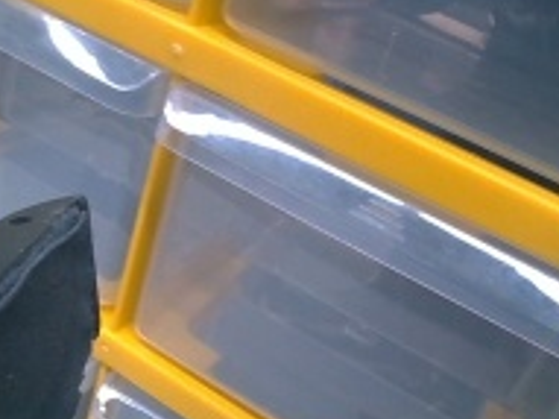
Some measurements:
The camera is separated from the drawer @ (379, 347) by 155 millimetres.
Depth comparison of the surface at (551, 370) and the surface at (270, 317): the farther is the surface at (270, 317).
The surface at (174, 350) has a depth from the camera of 186 millimetres.
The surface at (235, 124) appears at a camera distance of 145 millimetres.
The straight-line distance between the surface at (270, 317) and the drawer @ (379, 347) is 29 millimetres.
